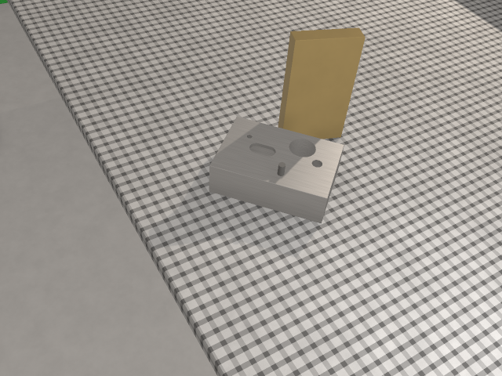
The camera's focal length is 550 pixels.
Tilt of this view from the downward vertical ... 43°
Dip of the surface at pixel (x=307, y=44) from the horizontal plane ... 88°
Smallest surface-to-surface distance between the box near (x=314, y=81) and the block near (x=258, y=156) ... 3 centimeters
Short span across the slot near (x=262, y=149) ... 2 centimeters
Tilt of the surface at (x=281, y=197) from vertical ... 0°
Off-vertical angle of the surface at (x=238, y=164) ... 90°
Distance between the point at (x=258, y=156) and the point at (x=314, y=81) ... 16 centimeters
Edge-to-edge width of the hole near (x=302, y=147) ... 4 centimeters
